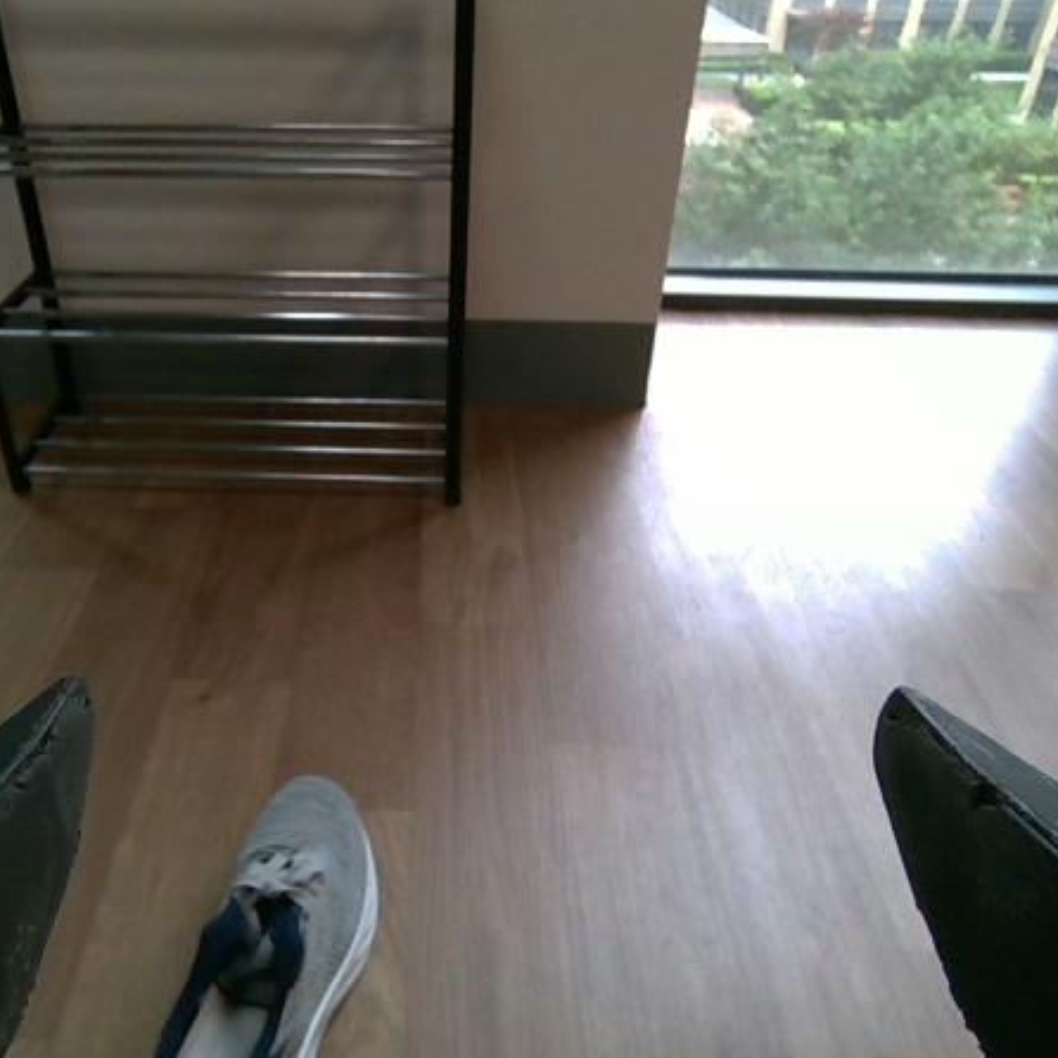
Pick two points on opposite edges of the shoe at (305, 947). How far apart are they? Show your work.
Real size ≈ 8.9 cm
Edge pixels: (221, 909), (357, 971)
Size in pixels = sqrt((357 - 221)^2 + (971 - 909)^2) = 149 px
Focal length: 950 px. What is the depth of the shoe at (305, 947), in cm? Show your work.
Distance from the camera = focal length * real size / size in pixels = 950 * 8.9 / 149 = 56.7 cm
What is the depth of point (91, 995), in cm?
58.4
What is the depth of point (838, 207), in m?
1.487
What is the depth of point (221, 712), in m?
0.774
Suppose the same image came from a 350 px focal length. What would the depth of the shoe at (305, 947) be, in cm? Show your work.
Distance from the camera = focal length * real size / size in pixels = 350 * 8.9 / 149 = 20.9 cm
